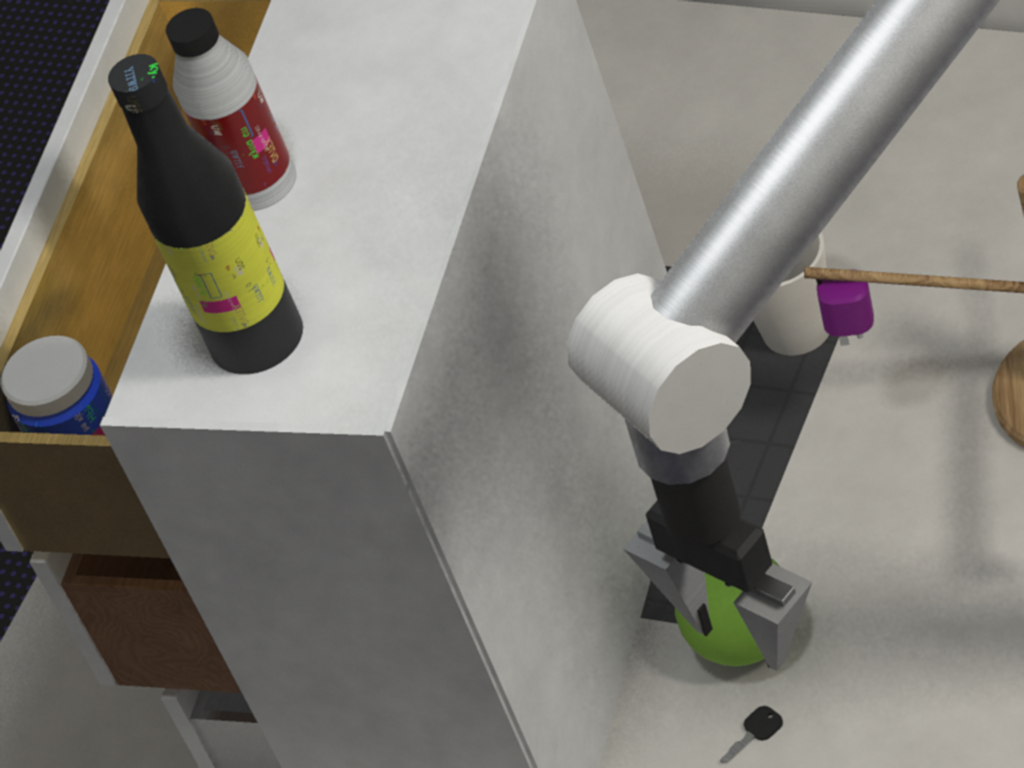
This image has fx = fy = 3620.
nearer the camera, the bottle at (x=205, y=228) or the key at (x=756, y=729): bottle
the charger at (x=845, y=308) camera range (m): 2.53
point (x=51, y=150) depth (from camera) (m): 2.39
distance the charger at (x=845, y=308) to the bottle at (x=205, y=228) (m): 0.59
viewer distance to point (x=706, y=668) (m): 2.55
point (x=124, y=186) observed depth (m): 2.46
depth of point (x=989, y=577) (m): 2.54
